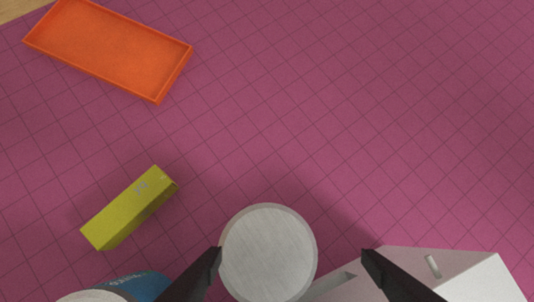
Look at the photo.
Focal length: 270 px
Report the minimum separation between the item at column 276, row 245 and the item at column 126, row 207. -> approximately 7.3 cm
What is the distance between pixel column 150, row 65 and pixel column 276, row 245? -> approximately 27.9 cm
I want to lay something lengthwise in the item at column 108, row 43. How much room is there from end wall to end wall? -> approximately 17.5 cm
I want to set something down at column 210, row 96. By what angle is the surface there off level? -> approximately 0°
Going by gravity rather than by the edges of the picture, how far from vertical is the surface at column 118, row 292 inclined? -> approximately 2°
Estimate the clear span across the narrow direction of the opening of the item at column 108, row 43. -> approximately 8.3 cm
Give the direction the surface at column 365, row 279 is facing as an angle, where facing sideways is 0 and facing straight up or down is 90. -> approximately 0°
